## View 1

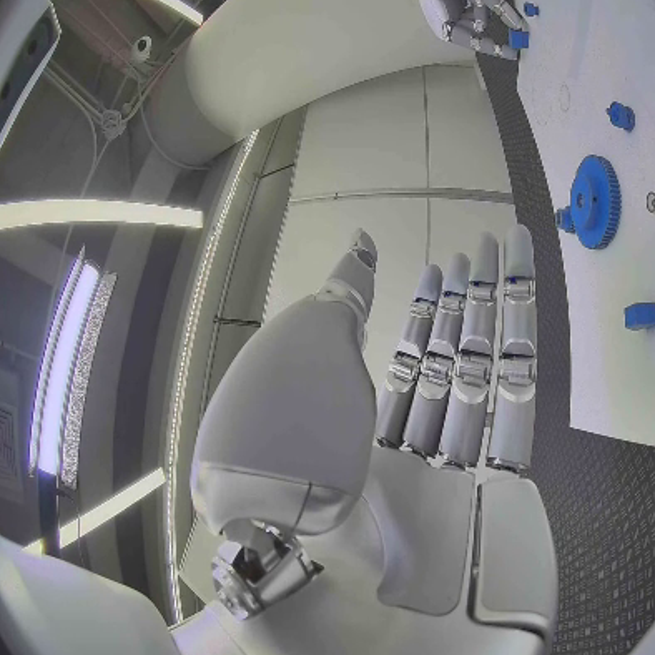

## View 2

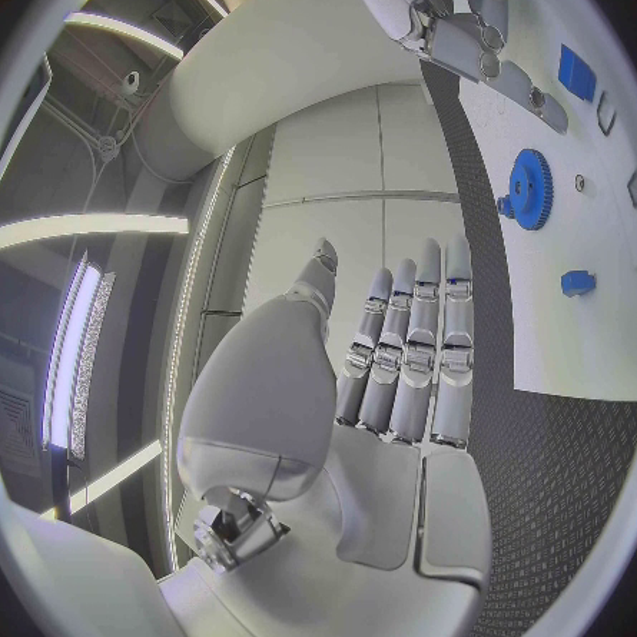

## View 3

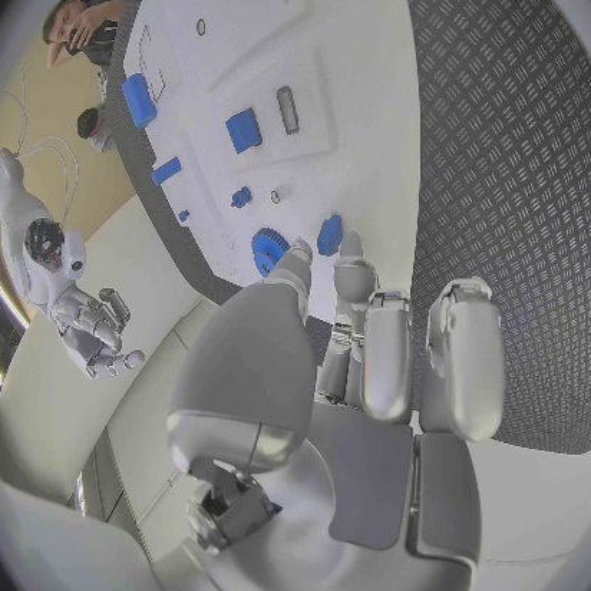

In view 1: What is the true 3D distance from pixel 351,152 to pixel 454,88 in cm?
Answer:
66.2
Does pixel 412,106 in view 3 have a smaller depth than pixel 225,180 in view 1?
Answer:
Yes
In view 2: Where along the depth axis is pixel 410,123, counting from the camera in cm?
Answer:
84.9
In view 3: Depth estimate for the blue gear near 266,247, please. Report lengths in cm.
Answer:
20.1
